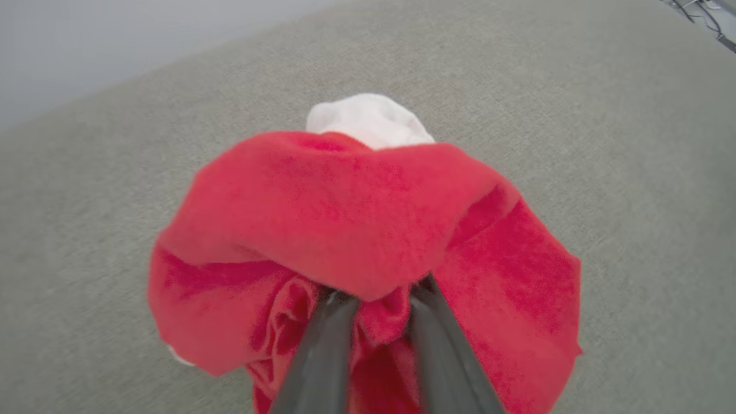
### am i right that pixel column 46, row 362 is further from camera than pixel column 524, row 16
A: Yes
B: No
B

### Tell me the distance from the viewpoint to pixel column 65, row 5.
A: 152 millimeters
B: 301 millimeters
B

### What's the depth of pixel column 147, row 217 in this frame?
A: 202 millimeters
B: 125 millimeters
C: 77 millimeters
A

### How far into the scene is pixel column 134, row 0, counting from the camera?
A: 335 millimeters
B: 476 millimeters
A

